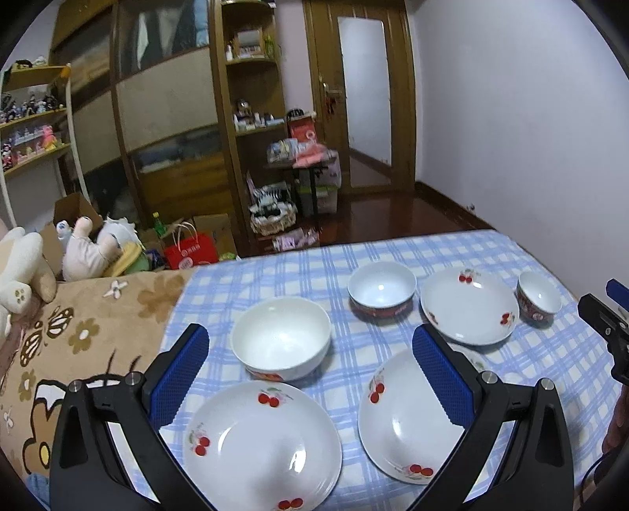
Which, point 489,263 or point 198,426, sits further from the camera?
point 489,263

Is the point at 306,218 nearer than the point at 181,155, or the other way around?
the point at 181,155

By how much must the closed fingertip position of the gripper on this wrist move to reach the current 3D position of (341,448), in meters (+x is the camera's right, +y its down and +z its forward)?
(0.035, 0.185, 0.081)

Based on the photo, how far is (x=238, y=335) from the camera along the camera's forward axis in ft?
1.026

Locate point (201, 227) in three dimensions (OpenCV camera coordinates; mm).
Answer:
(-610, -162, 1247)

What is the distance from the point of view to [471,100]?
1115 mm

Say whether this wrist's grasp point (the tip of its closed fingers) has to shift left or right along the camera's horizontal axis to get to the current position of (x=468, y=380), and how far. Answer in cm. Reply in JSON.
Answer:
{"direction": "right", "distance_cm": 5.4}

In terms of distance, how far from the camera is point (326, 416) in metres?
0.226

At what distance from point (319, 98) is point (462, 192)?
4.315ft

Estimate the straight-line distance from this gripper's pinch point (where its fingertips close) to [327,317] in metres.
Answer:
0.193

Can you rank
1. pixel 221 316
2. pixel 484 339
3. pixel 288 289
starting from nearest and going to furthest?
pixel 484 339
pixel 221 316
pixel 288 289

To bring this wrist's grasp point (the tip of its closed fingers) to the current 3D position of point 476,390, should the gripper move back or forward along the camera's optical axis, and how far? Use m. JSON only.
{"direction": "back", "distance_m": 0.074}

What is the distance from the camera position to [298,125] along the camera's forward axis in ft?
5.136

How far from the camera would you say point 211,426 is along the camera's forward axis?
0.231 m

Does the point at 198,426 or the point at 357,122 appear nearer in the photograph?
the point at 198,426

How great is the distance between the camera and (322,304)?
40.9 centimetres

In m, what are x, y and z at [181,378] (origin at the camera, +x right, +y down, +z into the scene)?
(-0.051, 0.048, 0.076)

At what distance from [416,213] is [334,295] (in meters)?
1.597

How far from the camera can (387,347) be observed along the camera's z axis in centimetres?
31.6

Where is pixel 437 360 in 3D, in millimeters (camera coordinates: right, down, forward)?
(50, 42, 81)

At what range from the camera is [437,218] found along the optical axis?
66.22 inches

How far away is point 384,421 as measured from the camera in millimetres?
232

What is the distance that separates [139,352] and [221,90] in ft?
4.102

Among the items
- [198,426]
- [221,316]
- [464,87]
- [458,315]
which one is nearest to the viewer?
[198,426]

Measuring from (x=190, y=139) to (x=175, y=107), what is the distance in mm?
239

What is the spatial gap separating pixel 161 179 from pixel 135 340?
1280mm

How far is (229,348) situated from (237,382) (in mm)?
64
